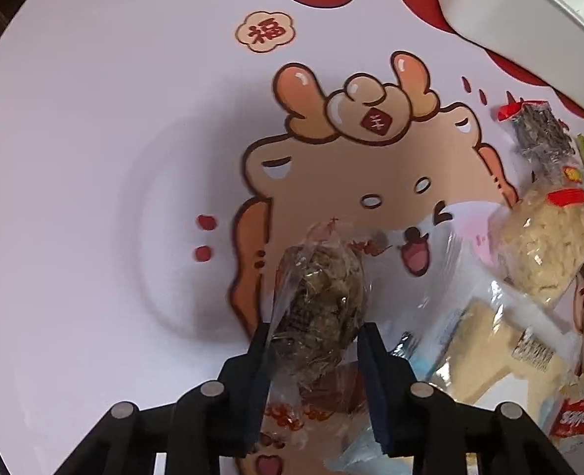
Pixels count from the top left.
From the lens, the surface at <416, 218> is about 14.8 cm away.
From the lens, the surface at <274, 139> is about 14.6 cm away.
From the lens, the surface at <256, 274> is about 13.8 cm away.
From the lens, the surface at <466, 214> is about 15.1 cm away.
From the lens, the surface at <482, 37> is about 15.9 cm away.
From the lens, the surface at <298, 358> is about 11.0 cm away.
